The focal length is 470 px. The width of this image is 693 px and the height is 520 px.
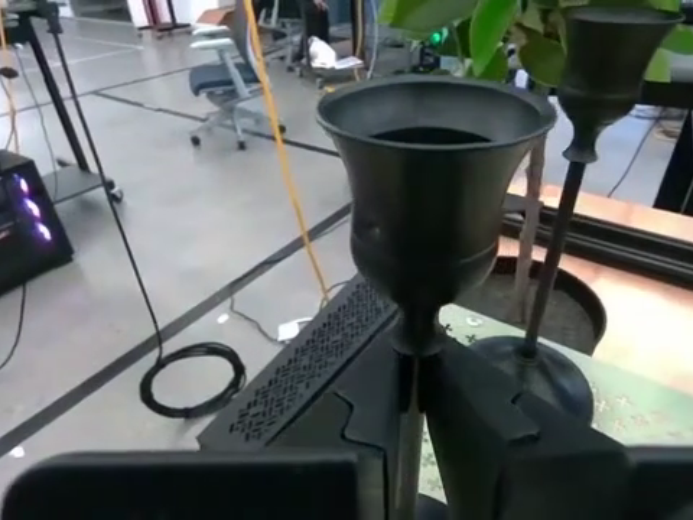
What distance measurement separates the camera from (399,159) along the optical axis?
70mm

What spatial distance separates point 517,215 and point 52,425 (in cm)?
146.7

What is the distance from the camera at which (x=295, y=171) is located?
108.91 inches

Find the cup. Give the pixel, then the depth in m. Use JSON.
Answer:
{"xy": [430, 188], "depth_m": 0.072}

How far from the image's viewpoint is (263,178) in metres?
2.712

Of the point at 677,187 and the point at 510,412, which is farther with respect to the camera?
the point at 677,187

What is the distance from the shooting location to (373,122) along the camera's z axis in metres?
0.091

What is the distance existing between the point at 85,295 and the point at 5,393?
49.0cm

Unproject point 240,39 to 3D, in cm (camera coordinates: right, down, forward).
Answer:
(-71.6, -148.8, 318.3)

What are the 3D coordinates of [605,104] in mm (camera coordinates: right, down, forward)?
(76, -46, 135)

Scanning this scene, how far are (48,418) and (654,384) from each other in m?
1.645

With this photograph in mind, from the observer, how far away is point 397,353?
3.57 inches

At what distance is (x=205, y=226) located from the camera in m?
2.313

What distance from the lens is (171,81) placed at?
436.1cm

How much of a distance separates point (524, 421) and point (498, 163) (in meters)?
0.038

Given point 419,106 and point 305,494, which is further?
point 419,106

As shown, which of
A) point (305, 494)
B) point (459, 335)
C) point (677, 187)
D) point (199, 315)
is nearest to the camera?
point (305, 494)

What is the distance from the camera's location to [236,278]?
1956 millimetres
